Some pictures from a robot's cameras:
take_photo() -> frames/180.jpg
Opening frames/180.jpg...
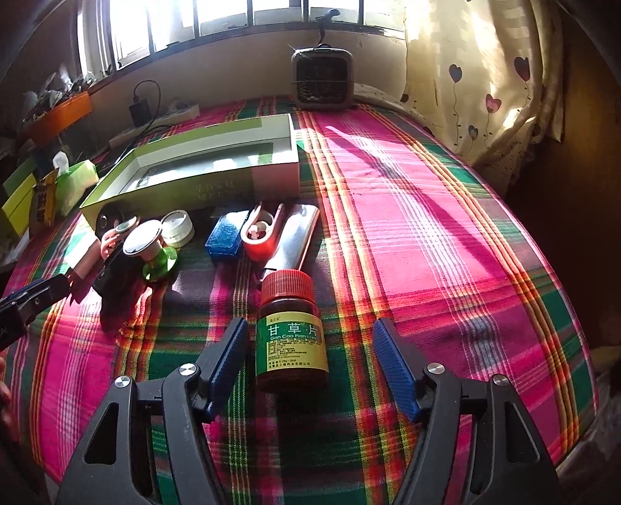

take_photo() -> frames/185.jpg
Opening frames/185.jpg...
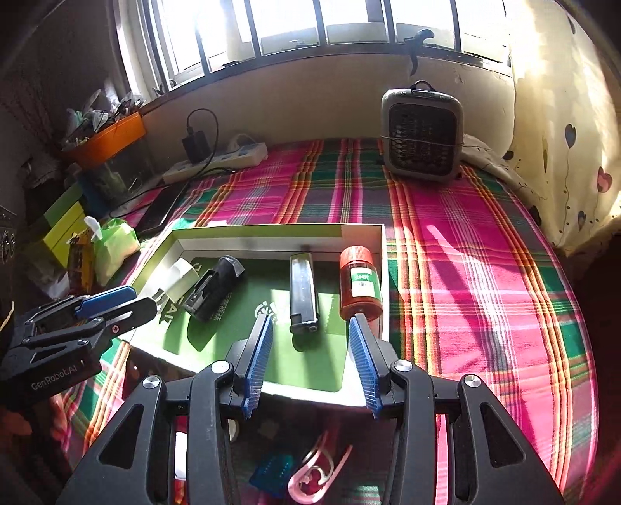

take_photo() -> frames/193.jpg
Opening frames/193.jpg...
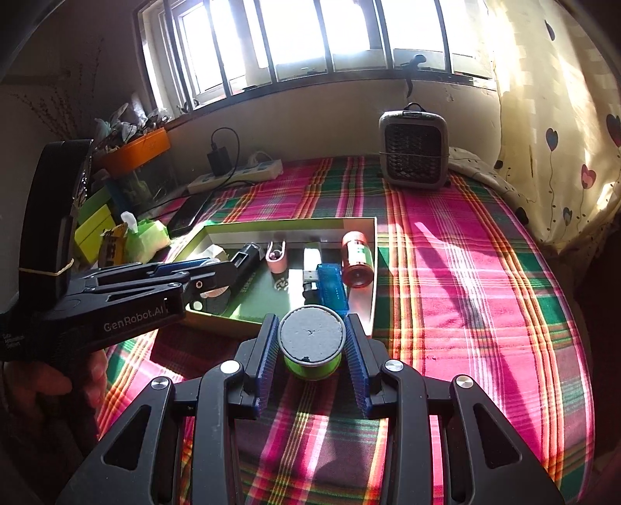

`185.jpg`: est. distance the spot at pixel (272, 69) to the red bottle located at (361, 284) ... 18.8 inches
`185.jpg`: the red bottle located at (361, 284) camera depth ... 6.4 inches
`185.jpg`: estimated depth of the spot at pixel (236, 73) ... 15.3 inches
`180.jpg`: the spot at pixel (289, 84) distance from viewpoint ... 19.3 inches
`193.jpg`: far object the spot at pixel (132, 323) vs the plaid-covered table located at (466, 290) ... the plaid-covered table located at (466, 290)
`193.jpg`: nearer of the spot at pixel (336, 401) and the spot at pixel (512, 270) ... the spot at pixel (336, 401)
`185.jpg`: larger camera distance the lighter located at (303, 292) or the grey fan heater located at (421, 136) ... the grey fan heater
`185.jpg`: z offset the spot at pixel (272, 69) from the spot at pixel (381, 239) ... 6.9 inches
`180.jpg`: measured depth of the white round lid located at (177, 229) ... 6.3 inches
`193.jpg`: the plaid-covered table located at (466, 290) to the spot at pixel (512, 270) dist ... 3.2 inches
